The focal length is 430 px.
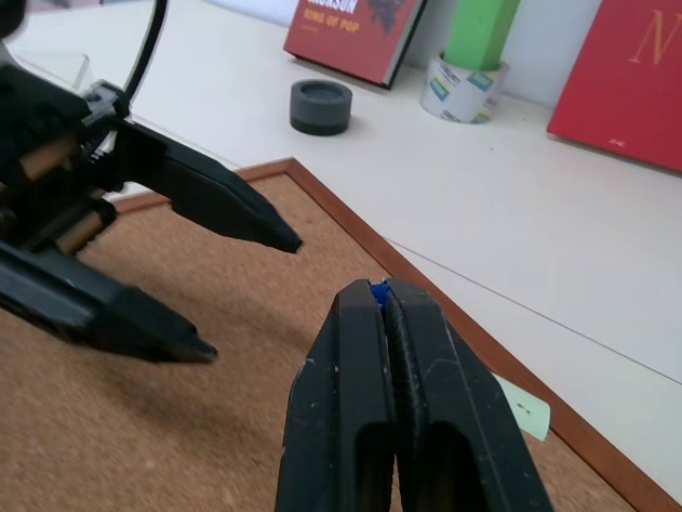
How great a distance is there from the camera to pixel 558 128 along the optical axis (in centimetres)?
47.4

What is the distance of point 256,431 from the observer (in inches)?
7.28

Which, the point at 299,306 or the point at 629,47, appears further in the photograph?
the point at 629,47

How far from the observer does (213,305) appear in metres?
0.24

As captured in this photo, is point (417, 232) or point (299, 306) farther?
point (417, 232)

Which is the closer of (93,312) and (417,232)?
(93,312)

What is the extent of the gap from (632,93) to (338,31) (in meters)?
0.34

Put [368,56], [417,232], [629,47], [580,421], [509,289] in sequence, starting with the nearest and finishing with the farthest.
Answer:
[580,421], [509,289], [417,232], [629,47], [368,56]

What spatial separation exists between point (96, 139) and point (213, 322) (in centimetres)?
11.1

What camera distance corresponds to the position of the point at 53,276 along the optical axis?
0.11 metres

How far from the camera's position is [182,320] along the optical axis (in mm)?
122

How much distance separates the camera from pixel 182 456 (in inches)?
6.82

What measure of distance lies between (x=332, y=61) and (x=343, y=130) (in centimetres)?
16.4

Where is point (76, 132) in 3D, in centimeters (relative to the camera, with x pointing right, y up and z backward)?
(-8.7, 4.0, -13.6)

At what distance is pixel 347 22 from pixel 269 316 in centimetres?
44.8

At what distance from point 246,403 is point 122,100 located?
13.7cm

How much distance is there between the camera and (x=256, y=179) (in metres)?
0.34

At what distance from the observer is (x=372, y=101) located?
512 mm

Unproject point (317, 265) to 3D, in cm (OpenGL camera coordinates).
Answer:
(-1.5, -0.6, -27.0)

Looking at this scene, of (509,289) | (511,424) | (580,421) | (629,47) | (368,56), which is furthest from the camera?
(368,56)

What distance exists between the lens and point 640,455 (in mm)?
208

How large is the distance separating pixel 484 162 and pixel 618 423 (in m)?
0.27

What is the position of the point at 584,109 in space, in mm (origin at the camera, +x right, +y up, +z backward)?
(265, 159, -461)
